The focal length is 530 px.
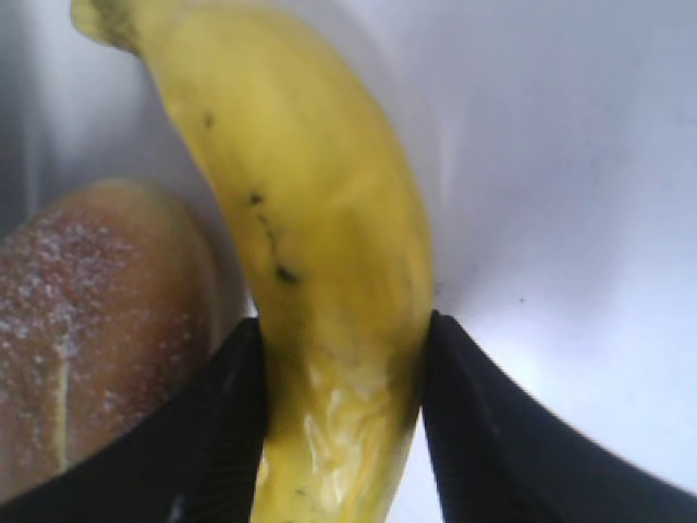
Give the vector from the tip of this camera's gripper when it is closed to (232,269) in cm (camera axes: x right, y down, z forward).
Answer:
(-3.2, -1.8, 2.7)

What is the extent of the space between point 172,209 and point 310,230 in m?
0.05

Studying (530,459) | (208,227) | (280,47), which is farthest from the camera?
(208,227)

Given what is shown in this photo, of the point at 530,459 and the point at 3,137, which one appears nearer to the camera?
the point at 530,459

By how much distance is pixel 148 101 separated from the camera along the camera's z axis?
13.7cm

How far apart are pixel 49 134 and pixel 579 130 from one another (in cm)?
13.9

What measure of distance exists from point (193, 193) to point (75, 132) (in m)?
0.04

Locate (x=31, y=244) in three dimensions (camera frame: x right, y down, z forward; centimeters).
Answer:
(-6.8, 0.1, 11.5)

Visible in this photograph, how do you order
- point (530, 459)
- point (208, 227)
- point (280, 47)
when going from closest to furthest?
point (530, 459)
point (280, 47)
point (208, 227)

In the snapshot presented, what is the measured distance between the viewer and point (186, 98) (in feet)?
0.32

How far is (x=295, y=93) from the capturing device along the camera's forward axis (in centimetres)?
9.3

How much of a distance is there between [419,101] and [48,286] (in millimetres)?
89

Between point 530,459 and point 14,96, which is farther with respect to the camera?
point 14,96

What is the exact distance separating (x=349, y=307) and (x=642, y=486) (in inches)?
2.07

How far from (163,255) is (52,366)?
3.0cm

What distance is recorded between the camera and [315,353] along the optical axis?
0.10 meters

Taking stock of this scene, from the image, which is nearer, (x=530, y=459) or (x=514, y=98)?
(x=530, y=459)

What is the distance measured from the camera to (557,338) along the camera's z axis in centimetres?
13.2

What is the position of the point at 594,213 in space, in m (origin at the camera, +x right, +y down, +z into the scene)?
(0.054, -0.006, 0.120)

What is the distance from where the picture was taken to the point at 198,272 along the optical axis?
0.416 ft

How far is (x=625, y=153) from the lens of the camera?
0.373 feet

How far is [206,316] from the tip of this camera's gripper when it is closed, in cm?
3.4

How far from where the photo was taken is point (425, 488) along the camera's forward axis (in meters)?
0.16

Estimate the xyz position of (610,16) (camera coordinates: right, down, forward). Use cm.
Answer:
(5.1, -4.4, 10.6)

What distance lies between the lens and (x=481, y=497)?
0.08 meters

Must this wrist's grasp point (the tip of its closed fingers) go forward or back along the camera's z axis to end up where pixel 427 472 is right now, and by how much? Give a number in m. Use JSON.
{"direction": "forward", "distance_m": 0.036}

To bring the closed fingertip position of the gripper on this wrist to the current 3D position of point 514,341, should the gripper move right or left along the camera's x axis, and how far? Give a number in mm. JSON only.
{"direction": "right", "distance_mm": 43}
